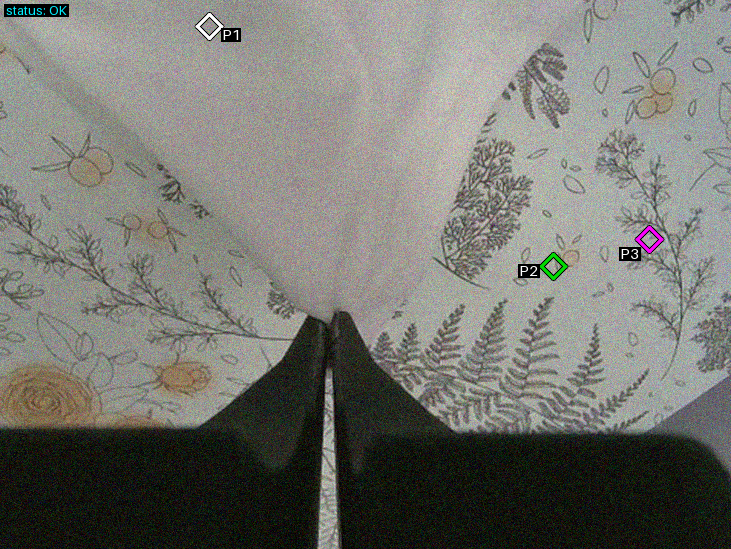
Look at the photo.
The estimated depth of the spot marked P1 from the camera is 17 cm.
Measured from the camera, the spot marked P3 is 24 cm away.
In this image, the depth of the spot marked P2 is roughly 24 cm.
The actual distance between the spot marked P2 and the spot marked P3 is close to 4 cm.
